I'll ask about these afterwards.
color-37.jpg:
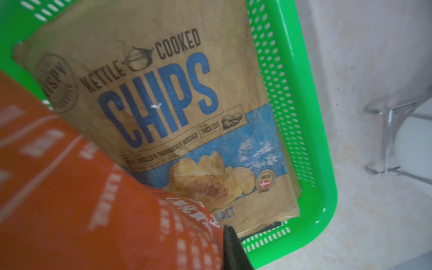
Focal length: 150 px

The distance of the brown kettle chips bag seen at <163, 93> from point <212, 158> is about 81 mm.
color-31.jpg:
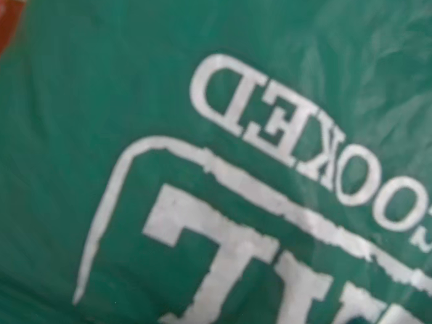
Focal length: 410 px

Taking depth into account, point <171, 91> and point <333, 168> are 35 mm apart.
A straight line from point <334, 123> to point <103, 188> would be 48 mm long.
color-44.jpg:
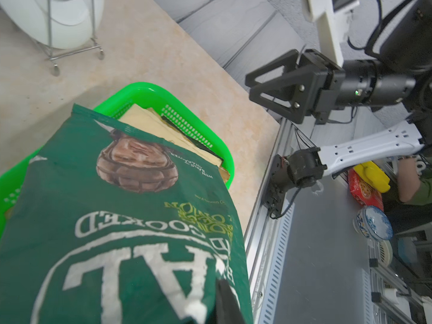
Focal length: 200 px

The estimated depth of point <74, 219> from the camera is 116 mm.
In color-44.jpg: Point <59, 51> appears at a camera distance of 407 mm.
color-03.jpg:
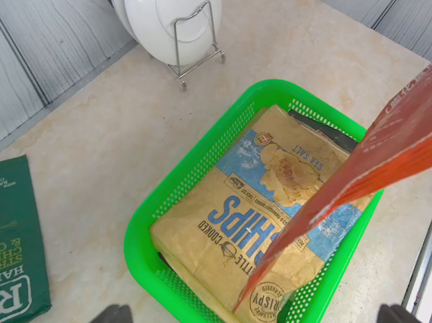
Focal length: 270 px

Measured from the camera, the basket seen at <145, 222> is 370 mm away.
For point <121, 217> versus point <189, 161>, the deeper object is point <121, 217>.
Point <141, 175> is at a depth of 486 mm.
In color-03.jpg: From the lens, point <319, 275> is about 345 mm away.
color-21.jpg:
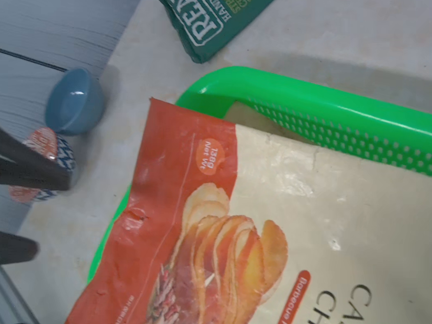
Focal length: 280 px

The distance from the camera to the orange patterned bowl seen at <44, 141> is 533 mm.
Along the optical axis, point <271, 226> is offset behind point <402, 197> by 44 mm.
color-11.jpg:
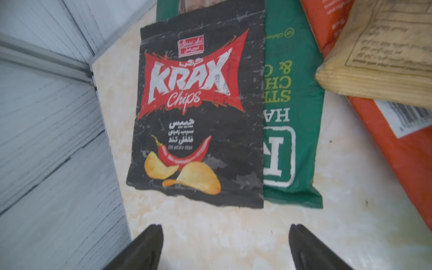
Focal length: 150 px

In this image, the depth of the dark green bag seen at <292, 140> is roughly 134 mm.
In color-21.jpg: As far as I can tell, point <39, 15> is 572 mm from the camera.
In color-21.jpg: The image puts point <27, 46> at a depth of 576 mm.
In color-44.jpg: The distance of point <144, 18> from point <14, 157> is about 512 mm.
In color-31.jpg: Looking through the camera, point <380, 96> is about 81 mm away.
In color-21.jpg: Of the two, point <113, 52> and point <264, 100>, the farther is point <113, 52>.
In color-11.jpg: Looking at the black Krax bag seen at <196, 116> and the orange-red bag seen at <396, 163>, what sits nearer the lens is the orange-red bag.
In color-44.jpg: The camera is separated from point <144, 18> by 598 mm.
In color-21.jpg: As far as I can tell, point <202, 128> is 231 mm from the camera.
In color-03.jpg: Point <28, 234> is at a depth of 446 mm.
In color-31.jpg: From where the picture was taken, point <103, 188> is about 85 mm away.
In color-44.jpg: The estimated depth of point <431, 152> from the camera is 467 mm.
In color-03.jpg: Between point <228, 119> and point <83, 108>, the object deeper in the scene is point <83, 108>.
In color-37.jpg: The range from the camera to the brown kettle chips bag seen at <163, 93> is 142 mm.
